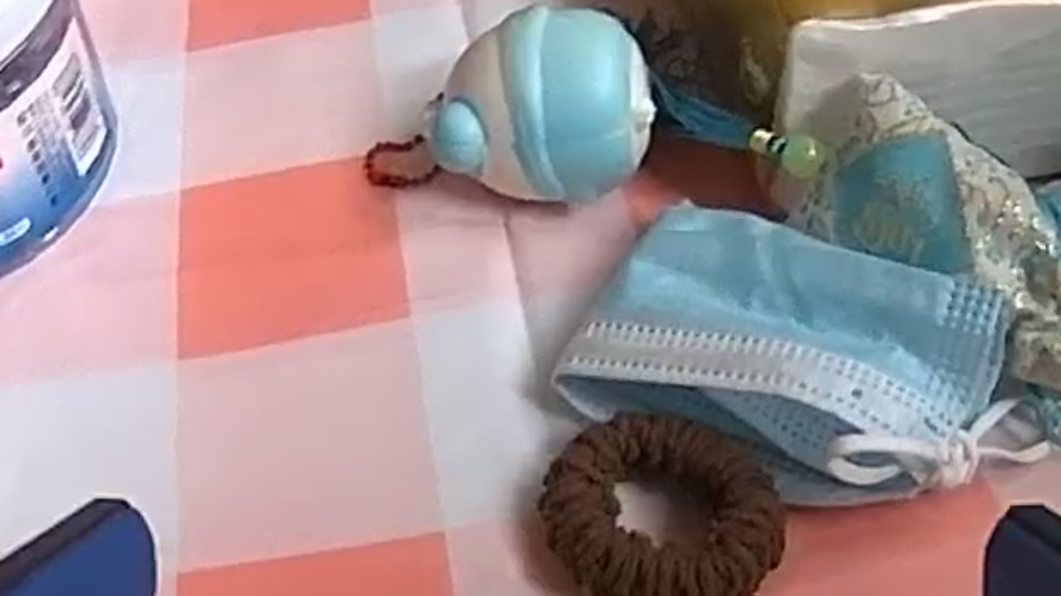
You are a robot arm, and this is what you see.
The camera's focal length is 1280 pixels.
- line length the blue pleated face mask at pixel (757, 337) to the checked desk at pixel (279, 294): 11.5 cm
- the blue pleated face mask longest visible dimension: 9.9 cm
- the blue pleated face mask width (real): 5.0 cm
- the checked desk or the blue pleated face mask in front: the blue pleated face mask
